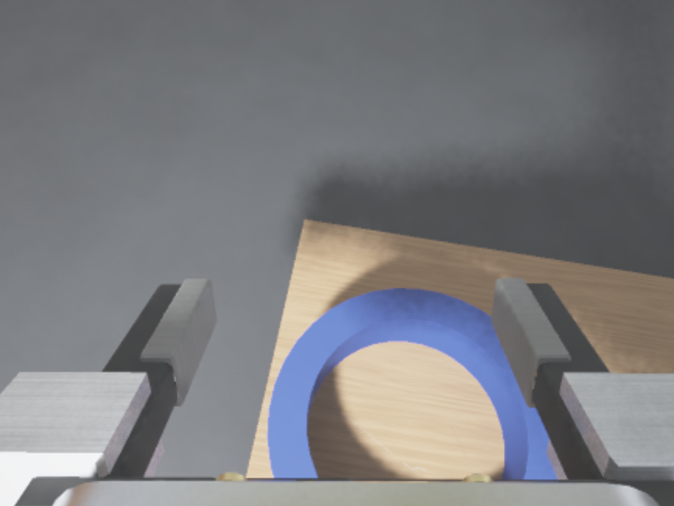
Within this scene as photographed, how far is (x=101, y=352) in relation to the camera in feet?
0.685

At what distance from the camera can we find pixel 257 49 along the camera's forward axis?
1.009 ft

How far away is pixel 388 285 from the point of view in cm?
23.0

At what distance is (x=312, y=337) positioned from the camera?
19.0cm

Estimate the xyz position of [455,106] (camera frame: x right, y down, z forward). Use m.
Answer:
(0.068, -0.084, 0.293)

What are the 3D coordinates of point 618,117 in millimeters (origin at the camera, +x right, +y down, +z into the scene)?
(165, -79, 296)

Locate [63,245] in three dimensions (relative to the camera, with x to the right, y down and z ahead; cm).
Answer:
(-12.3, -0.4, 23.2)

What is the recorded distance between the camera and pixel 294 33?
317 mm

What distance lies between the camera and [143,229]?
0.239m

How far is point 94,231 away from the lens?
23.7cm

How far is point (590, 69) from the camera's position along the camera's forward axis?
31.7 cm

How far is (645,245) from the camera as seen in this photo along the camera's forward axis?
9.89 inches
